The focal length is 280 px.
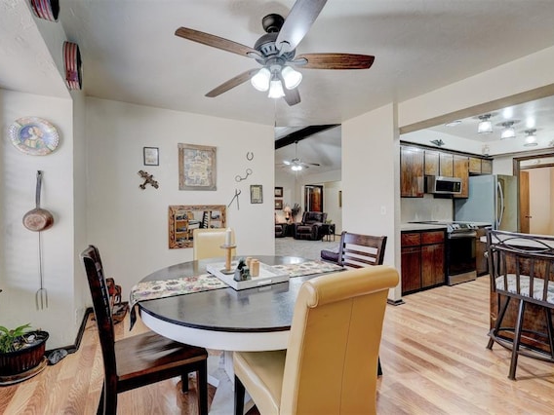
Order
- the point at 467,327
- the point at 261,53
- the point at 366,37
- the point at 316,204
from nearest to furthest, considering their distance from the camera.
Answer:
1. the point at 261,53
2. the point at 366,37
3. the point at 467,327
4. the point at 316,204

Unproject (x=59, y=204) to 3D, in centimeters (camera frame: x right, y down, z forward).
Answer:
(-175, -3, 222)

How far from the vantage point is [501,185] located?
4928 mm

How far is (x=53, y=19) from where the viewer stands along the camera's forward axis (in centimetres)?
128

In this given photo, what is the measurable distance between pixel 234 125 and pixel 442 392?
3.58 meters

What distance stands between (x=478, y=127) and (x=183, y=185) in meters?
4.46

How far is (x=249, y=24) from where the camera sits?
1867mm

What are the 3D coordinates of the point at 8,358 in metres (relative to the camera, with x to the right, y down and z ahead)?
(-1.80, 1.01, 1.84)

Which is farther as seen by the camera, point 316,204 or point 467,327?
point 316,204

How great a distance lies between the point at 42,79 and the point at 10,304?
1.66 m

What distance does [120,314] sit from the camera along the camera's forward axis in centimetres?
293

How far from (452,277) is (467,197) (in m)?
1.82

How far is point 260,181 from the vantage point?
4.16m

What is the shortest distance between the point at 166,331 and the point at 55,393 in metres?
1.30

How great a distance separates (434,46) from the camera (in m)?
2.18

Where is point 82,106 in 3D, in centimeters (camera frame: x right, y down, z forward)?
(-197, -102, 280)

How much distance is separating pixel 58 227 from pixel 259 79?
77.3 inches

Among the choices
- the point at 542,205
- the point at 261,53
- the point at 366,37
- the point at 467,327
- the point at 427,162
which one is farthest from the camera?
the point at 542,205

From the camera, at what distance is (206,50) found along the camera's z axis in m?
2.16

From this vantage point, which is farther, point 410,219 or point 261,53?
point 410,219

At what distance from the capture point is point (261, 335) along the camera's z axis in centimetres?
107

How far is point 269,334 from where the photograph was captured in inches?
42.3
